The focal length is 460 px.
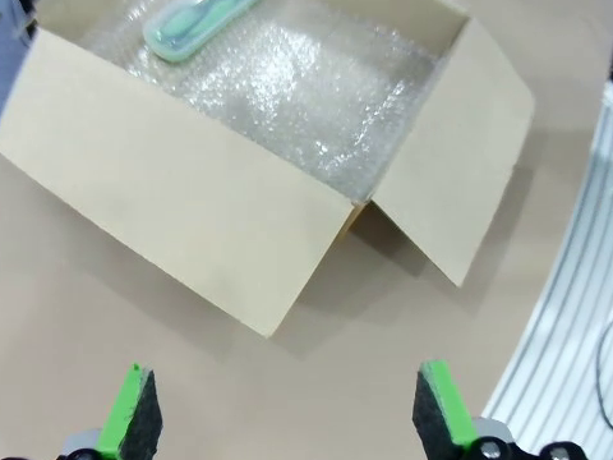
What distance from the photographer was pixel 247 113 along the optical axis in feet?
1.496

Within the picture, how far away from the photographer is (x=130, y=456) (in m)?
0.104

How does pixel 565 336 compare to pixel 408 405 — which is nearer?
pixel 408 405

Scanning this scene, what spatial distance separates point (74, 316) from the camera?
0.389m

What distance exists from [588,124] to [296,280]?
1.500 ft

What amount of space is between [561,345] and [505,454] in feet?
1.946

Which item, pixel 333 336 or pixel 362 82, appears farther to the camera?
pixel 362 82

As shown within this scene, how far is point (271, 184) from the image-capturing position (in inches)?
13.54

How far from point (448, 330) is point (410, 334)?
0.132ft

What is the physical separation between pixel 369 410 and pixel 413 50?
38.4 cm

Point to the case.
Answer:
(207,10)

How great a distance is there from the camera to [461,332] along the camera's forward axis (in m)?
0.429

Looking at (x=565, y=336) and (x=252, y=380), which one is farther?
(x=565, y=336)

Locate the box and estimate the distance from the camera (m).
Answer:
(178,210), 0.357 m

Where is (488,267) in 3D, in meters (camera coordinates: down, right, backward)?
(0.037, 0.187, -0.451)

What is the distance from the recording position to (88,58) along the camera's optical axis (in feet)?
1.169

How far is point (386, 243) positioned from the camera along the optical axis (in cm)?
44.4

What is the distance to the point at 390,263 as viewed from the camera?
1.440ft

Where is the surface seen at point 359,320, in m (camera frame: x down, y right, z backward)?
(0.083, 0.050, -0.421)
